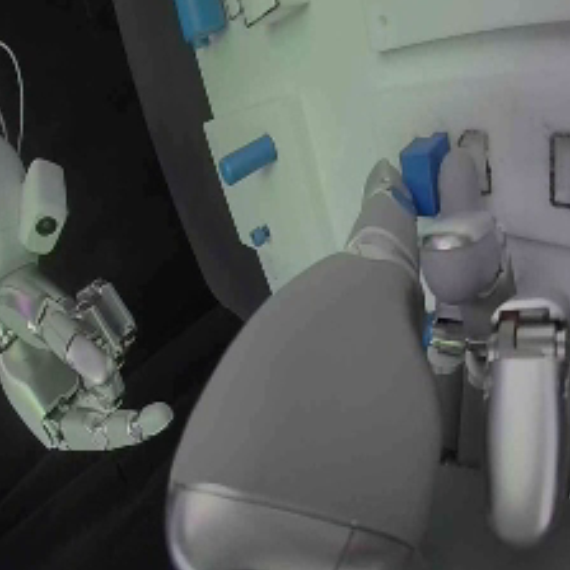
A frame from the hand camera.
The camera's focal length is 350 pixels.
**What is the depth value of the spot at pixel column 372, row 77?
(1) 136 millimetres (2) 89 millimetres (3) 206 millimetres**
(1) 136 millimetres

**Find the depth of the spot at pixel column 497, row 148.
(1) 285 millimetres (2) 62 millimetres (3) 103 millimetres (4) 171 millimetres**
(3) 103 millimetres

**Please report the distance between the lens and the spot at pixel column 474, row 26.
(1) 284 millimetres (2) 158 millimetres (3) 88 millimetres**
(3) 88 millimetres

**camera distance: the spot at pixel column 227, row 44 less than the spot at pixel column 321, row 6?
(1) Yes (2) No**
(2) No

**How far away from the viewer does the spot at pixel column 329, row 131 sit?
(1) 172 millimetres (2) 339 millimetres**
(1) 172 millimetres

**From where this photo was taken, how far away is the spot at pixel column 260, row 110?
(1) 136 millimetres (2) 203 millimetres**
(2) 203 millimetres

